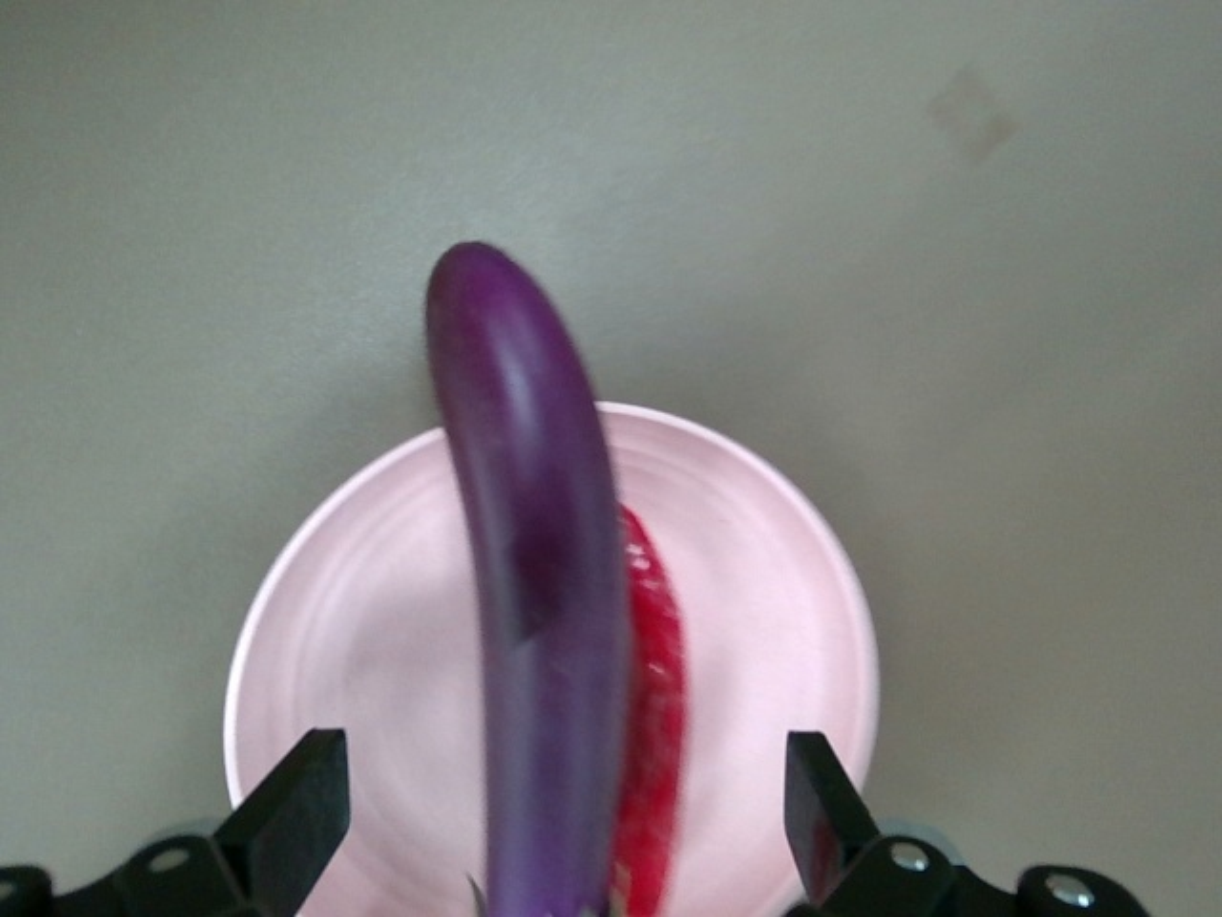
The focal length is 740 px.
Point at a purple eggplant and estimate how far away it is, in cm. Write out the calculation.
Pixel: (516, 396)
Edge pixels: (477, 584), (624, 568)
Size in pixels = sqrt((624 - 477)^2 + (584 - 568)^2) = 148 px
Physical size: about 3.8 cm
Depth = focal length * physical size / size in pixels = 740 * 3.8 / 148 = 19.0 cm
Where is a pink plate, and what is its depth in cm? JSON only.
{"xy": [358, 635], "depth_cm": 23.5}
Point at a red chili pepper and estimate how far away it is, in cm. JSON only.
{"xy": [646, 820], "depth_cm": 23.0}
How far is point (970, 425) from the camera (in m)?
0.270
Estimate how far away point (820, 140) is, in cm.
24.9
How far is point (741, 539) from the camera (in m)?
0.249
